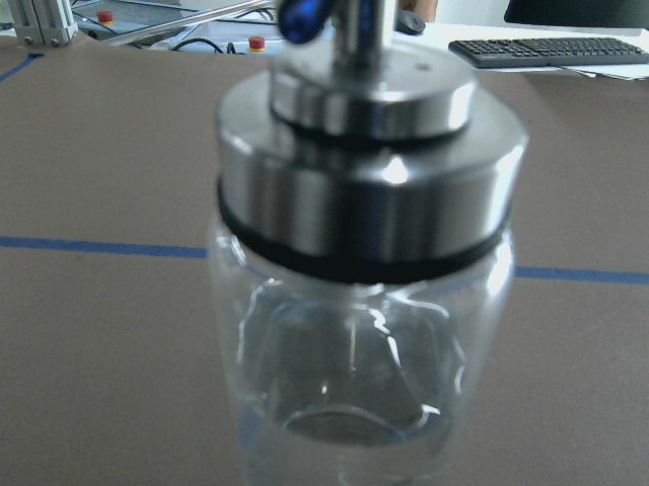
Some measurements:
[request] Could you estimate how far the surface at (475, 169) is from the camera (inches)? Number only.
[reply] 8.5
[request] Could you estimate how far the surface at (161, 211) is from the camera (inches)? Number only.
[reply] 13.1
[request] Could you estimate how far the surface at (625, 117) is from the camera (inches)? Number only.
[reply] 20.5
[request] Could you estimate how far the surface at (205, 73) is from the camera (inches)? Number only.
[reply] 22.0
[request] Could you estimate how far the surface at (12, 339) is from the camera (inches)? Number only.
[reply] 9.4
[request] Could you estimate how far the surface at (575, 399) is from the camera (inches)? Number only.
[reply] 9.0
